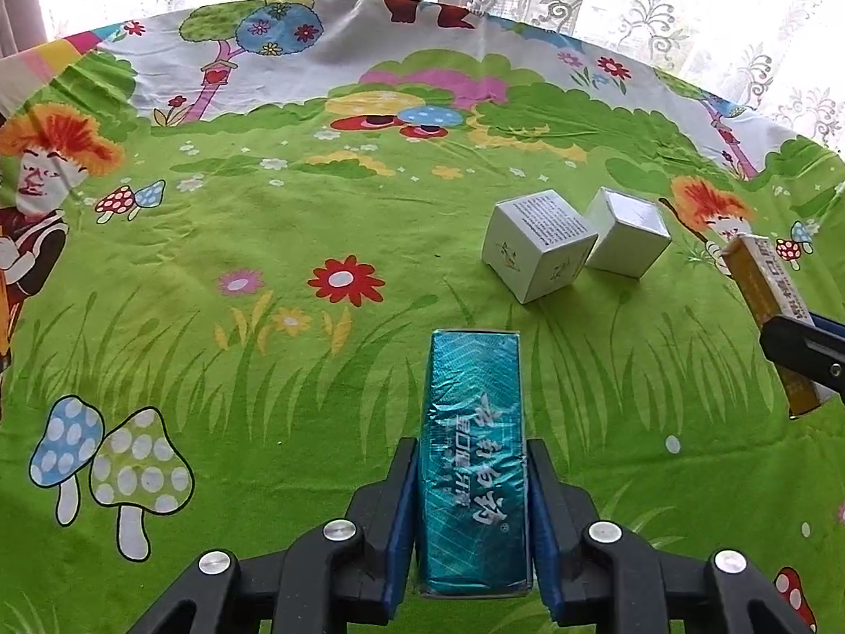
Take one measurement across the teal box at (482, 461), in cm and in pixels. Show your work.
Real size ≈ 2.6 cm
Opposite edges: (418, 465), (524, 460)
Size in pixels = √((524 - 418)² + (465 - 460)²) = 106 px
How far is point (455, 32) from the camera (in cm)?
38.3
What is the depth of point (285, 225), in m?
0.229
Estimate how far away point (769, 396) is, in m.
0.230
